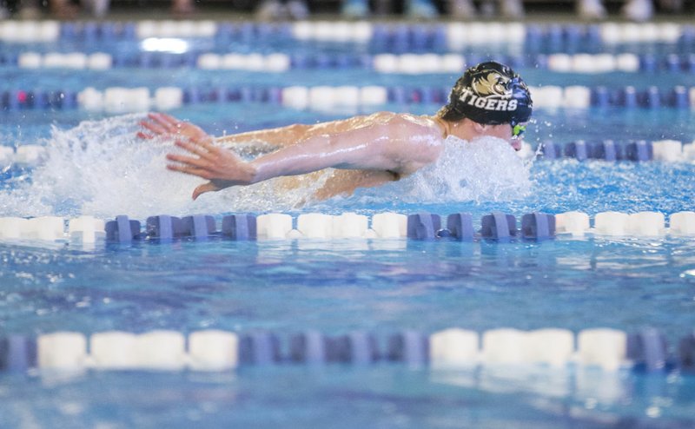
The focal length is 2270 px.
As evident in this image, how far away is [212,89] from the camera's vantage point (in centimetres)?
1265

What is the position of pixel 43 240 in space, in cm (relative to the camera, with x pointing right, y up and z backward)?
(-100, -8, -746)

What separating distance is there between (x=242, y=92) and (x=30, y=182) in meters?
3.74

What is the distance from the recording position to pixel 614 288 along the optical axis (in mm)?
6410

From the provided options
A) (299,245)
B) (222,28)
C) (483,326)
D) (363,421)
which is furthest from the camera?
(222,28)

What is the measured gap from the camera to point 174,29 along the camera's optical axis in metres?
16.7

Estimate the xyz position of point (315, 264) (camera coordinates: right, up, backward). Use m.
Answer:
(-0.10, -0.15, -6.92)

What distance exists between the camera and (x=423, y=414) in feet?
15.1

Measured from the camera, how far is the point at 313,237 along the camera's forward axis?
25.1 ft

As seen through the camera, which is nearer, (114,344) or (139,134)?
(114,344)

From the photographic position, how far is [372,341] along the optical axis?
208 inches

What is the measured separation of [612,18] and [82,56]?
491 cm

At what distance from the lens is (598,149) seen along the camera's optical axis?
10.6 meters

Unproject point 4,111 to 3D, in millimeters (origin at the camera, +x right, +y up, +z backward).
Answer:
(-1837, 552, -12172)

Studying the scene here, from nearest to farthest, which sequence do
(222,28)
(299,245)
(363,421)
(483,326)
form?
(363,421) → (483,326) → (299,245) → (222,28)

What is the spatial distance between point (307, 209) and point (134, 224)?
37.1 inches

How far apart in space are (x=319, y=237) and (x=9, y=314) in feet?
6.69

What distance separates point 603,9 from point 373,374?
46.7ft

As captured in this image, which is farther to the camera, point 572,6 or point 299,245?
point 572,6

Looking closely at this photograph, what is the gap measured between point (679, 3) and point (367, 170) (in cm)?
1041

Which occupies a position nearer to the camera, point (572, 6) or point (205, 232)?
point (205, 232)

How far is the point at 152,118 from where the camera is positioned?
809 centimetres

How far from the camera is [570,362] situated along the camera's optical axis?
5305 millimetres
